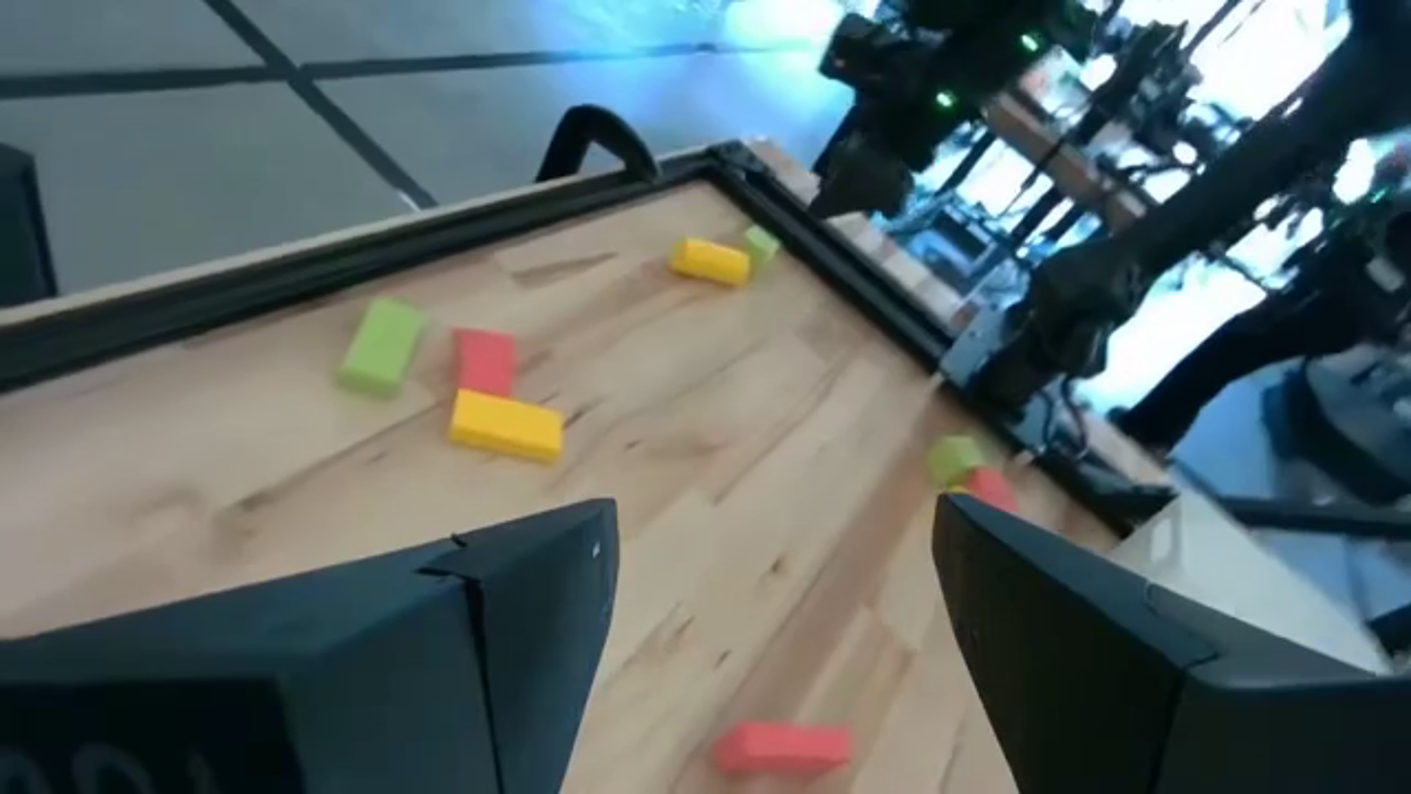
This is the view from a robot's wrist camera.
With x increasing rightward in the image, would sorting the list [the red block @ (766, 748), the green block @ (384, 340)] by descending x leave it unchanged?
yes
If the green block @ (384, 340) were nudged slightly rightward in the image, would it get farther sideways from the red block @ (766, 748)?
no
